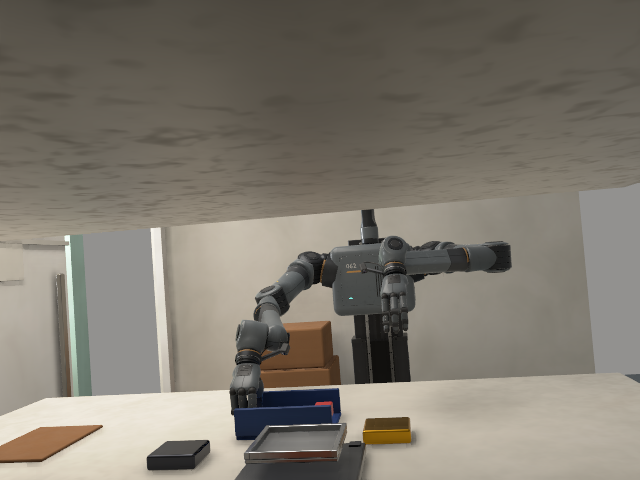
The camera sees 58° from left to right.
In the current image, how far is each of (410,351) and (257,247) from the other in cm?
118.6

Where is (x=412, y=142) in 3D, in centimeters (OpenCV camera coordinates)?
(7.5, -7.9, 46.9)

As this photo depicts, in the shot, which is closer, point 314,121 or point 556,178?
point 314,121

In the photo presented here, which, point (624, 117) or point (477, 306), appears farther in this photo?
point (477, 306)

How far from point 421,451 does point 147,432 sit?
27.12 inches

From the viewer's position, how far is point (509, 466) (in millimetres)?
1022

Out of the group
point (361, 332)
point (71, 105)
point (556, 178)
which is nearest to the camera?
point (71, 105)

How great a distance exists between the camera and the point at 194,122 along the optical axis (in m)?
0.36

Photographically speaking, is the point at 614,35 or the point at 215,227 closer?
the point at 614,35

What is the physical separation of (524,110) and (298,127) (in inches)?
6.01

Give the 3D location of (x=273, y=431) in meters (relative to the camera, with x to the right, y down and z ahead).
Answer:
(-0.090, 0.372, 1.123)

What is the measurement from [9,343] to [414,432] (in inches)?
69.38

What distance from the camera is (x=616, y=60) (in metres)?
0.30

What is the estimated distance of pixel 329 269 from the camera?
6.631 feet

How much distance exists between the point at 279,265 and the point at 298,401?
2.34m

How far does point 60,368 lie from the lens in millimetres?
2603

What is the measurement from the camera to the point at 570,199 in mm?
3518

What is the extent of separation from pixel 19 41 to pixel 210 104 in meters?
0.11

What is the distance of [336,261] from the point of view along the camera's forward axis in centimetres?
202.3

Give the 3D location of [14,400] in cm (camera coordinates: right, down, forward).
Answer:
(-121.0, 63.5, 228.7)

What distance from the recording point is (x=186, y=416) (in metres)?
1.55

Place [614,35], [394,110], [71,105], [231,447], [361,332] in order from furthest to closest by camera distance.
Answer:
[361,332] → [231,447] → [394,110] → [71,105] → [614,35]

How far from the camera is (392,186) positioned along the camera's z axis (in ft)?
2.45
